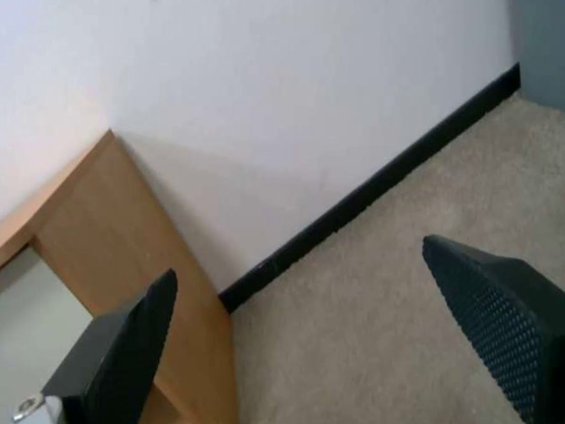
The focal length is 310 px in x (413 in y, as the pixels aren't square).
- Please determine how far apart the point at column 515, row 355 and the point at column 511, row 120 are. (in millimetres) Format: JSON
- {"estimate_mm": 804}
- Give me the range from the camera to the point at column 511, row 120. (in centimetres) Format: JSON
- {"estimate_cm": 70.5}
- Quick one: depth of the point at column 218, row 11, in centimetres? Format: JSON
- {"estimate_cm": 56.9}
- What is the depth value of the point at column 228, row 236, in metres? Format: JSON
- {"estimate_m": 0.735}
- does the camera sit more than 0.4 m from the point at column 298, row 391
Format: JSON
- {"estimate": true}
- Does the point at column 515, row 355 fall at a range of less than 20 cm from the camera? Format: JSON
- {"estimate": true}
